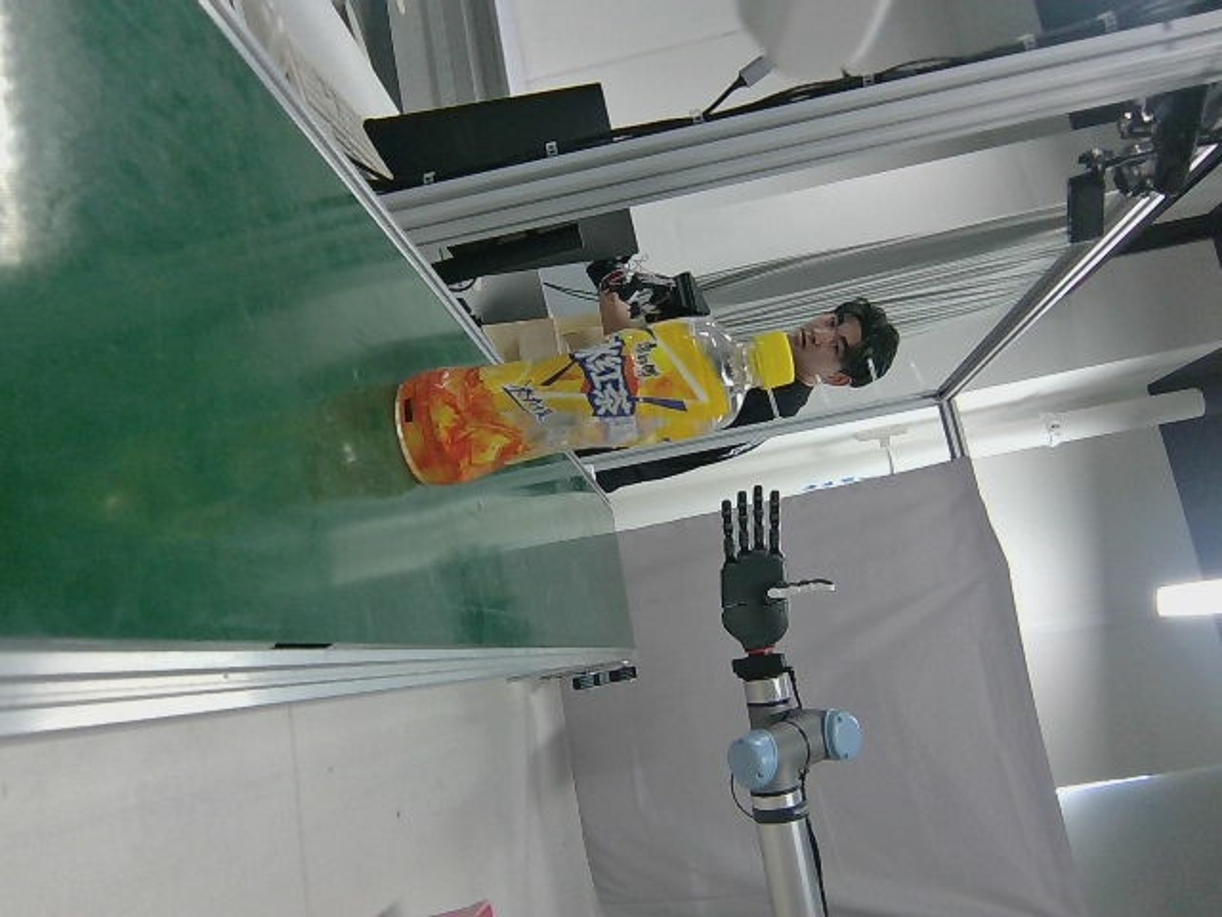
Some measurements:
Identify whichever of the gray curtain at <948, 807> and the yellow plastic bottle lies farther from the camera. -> gray curtain
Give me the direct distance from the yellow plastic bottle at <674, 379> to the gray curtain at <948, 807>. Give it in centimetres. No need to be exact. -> 155
